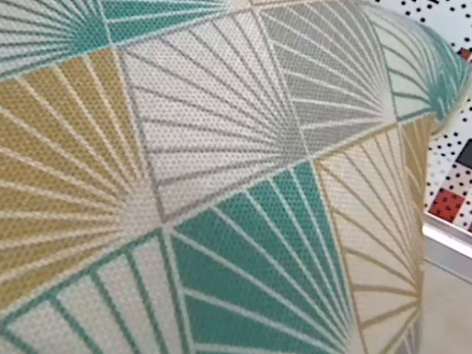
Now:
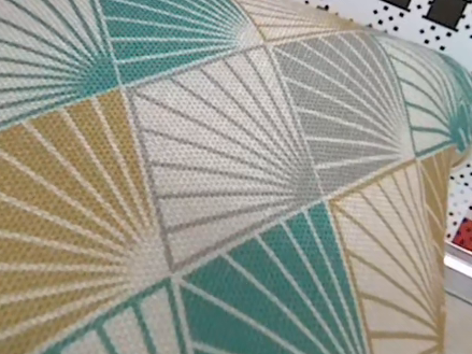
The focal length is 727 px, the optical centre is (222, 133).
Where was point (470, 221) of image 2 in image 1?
[446, 191]
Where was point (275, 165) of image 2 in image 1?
[263, 124]
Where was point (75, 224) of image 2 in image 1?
[69, 175]
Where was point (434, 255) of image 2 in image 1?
[415, 216]
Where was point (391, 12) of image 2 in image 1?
out of view
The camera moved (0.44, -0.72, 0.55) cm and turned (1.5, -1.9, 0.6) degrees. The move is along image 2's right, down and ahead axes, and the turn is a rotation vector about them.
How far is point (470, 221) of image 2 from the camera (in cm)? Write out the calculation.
Same point in image 1: (446, 191)
Lens distortion: small, but non-square pixels can throw off triangulation
Estimated depth ≈ 51.7 cm
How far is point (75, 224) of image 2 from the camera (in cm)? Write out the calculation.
Same point in image 1: (69, 175)
Lens distortion: small, but non-square pixels can throw off triangulation
Estimated depth ≈ 21.4 cm
